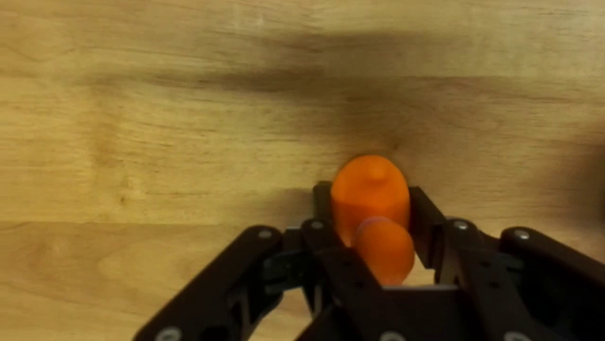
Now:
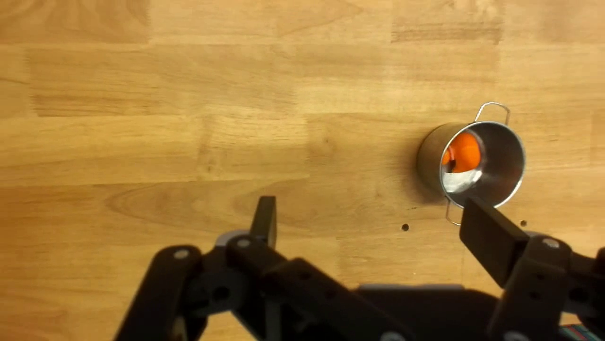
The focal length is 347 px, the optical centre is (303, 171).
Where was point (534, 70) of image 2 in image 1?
out of view
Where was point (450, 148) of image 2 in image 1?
out of view
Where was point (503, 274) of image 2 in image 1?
on the gripper
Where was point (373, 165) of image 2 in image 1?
[504, 206]
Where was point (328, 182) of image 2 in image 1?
hidden
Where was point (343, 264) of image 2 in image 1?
out of view
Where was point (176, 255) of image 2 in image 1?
on the gripper
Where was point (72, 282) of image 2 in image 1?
out of view
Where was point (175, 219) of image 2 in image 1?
[69, 289]
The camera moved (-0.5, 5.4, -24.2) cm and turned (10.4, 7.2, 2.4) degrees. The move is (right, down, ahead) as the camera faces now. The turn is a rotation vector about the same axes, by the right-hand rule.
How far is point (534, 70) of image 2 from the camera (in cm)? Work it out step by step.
In image 1: out of view, so can't triangulate
Depth: about 41.7 cm
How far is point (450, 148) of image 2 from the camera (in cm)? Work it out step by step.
In image 1: out of view, so can't triangulate
Depth: about 40.4 cm
